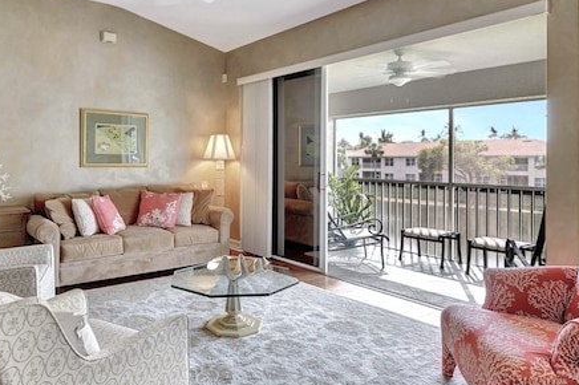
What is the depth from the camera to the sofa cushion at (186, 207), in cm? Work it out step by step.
Edge pixels: (186, 192), (183, 226)
Physical size across the line of sight ≈ 41.4 cm
Apparent size = √((186 − 183)² + (226 − 192)²) = 34 px
Focal length ≈ 420 px
Distance from the camera = focal length × physical size ÷ apparent size = 420 × 41.4 ÷ 34 = 511.4 cm
